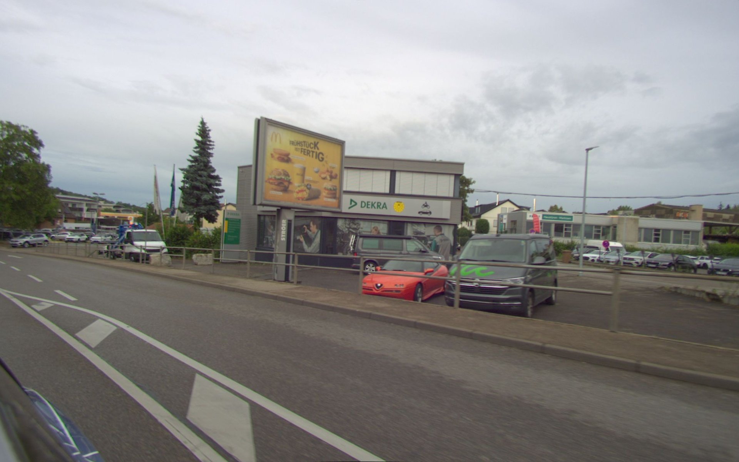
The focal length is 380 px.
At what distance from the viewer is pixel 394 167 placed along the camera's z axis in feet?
72.8

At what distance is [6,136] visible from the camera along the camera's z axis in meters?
50.4

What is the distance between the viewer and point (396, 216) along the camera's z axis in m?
22.0

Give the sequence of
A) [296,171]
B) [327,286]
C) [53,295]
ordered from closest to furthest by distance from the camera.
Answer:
1. [53,295]
2. [296,171]
3. [327,286]

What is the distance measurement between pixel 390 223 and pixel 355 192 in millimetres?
2654

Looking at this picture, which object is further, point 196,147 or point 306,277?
point 196,147

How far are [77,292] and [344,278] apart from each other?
9930 mm

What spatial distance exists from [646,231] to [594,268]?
67.0 meters

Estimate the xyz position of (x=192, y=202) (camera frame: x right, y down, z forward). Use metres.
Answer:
(-14.68, -2.23, 32.85)

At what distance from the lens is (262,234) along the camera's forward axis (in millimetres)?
29016

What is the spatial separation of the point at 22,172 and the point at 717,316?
64.6 meters

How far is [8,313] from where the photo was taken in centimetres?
734

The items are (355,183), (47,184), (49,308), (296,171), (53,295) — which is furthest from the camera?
(47,184)

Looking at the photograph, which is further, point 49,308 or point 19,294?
point 19,294

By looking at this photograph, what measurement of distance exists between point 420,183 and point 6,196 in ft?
179

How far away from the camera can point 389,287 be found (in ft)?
33.8

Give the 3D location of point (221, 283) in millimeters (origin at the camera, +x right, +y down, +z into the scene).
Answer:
(-4278, 1572, 11514)

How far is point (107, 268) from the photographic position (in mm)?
18133

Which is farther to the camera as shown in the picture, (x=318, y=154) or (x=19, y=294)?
(x=318, y=154)

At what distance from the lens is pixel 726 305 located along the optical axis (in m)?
10.7

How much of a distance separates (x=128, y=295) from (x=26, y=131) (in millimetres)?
58489

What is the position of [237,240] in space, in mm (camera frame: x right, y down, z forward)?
(-9033, 740, 27527)

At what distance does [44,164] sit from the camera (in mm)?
54711
